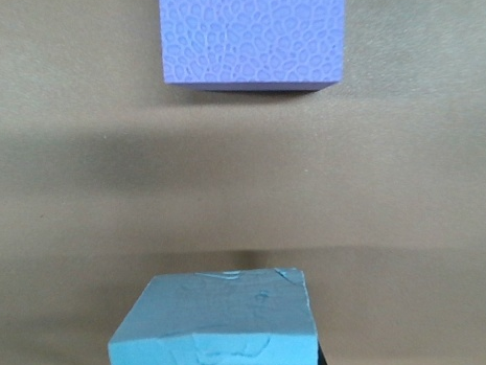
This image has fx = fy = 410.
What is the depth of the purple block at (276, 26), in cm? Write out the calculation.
Real span ≈ 5.6 cm
Edge pixels: (160, 26), (344, 26)
Span in pixels = 344 - 160 = 184 px
Depth = focal length · real span / span in pixels = 410 · 5.6 / 184 = 12.5 cm
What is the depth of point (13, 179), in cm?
19.7
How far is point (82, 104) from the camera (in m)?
0.186
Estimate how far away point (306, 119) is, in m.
0.183
